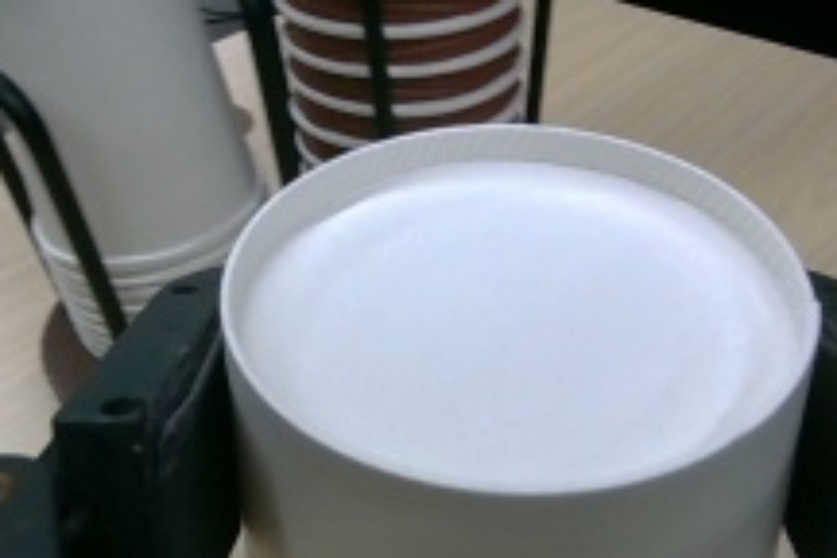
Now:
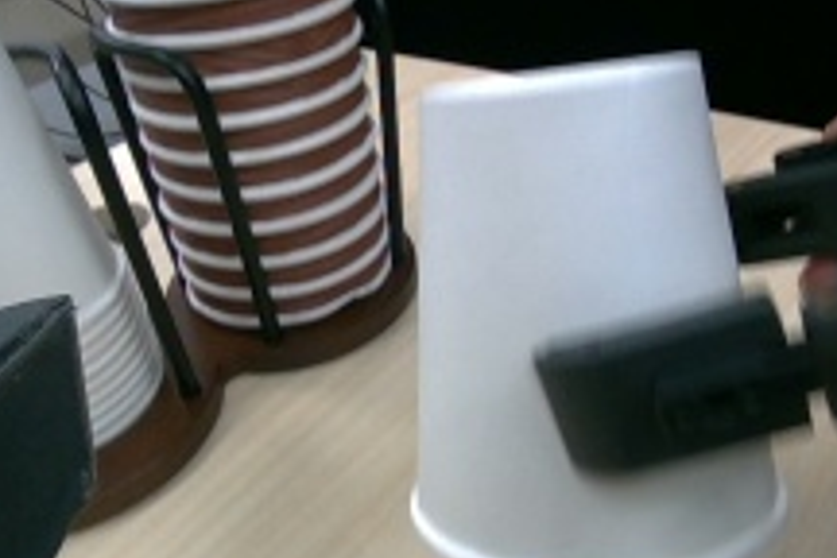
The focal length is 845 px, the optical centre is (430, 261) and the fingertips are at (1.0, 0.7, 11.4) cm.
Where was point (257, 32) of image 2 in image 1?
out of view
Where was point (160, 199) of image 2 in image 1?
[292, 105]
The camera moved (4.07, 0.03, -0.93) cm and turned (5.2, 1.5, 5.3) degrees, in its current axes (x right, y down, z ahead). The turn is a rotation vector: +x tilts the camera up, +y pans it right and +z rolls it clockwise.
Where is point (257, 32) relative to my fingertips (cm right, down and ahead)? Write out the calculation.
In image 1: out of view, so can't triangulate
Estimated depth ≈ 26.3 cm
Right of the camera = (x - centre x) × depth / focal length = (257 - 430) × 26.3 / 845 = -5.4 cm
Down from the camera = (y - centre y) × depth / focal length = (32 - 261) × 26.3 / 845 = -7.1 cm
From the fingertips = (right, down, depth) - fingertips = (-5.4, -7.1, 26.3) - (1.0, 0.7, 11.4) = (-6.4, -7.8, 14.9) cm
Would the fingertips close on that exact spot? no
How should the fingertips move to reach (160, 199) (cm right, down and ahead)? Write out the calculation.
In image 1: (292, 105)
Lens distortion: small
Without the rotation = (292, 105) rotated by (-5.2, -1.5, -5.3) degrees = (261, 197)
Parallax in x = 261 - 160 = 101 px
Pixels from centre = 261 - 430 = -169 px
Depth = (focal length × move right - pixels from centre × move ahead) / parallax = (845 × 4.07 - (-169) × (-0.93)) / 101 = (3439.15 - 157.17) / 101 = 3281.98 / 101 = 32.5 cm
Right of the camera = (x - centre x) × depth / focal length = (160 - 430) × 32.5 / 845 = -10.4 cm
Down from the camera = (y - centre y) × depth / focal length = (199 - 261) × 32.5 / 845 = -2.4 cm
From the fingertips = (right, down, depth) - fingertips = (-10.4, -2.4, 32.5) - (1.0, 0.7, 11.4) = (-11.4, -3.1, 21.1) cm
Would the fingertips close on that exact spot? no
